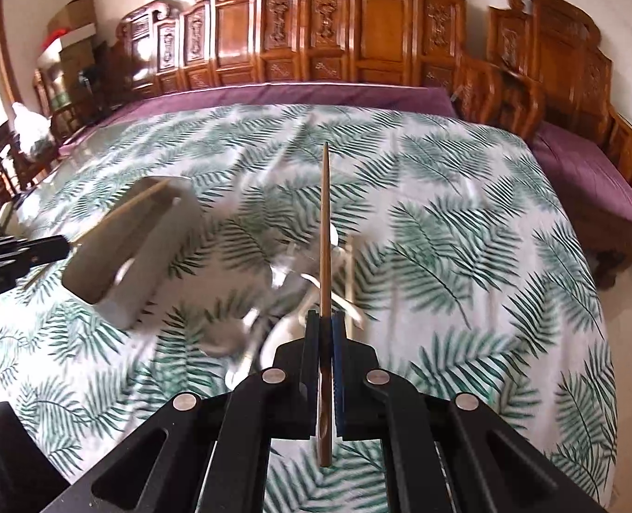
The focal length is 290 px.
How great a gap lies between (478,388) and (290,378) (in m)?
0.211

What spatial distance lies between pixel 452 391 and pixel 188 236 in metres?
0.349

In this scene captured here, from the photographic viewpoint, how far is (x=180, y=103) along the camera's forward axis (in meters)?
1.108

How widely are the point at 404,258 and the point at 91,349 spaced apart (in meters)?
0.384

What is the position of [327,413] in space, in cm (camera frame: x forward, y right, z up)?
(9.9, 0.4, -6.1)

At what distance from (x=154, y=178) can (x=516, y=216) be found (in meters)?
0.532

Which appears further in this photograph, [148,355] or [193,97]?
[193,97]

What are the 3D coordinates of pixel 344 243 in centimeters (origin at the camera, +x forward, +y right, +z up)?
(32.3, 3.3, 1.4)

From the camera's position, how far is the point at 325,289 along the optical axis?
135mm

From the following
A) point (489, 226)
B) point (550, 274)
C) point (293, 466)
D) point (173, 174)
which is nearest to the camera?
point (293, 466)

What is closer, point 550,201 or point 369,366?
point 369,366

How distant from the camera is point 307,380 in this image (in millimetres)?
81

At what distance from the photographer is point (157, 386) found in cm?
22.4

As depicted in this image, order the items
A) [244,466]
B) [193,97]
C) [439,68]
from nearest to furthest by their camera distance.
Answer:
[244,466] → [439,68] → [193,97]

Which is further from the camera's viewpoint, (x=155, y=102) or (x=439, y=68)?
(x=155, y=102)

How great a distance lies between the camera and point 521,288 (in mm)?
264

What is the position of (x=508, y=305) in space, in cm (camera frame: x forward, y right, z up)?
(25.3, 20.5, -5.4)

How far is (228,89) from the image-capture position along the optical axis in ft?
3.704

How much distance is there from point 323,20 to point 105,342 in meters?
1.336

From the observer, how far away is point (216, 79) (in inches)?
47.60

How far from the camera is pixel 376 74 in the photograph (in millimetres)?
1020

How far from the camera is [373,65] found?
1002 mm

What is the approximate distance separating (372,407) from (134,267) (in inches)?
11.11
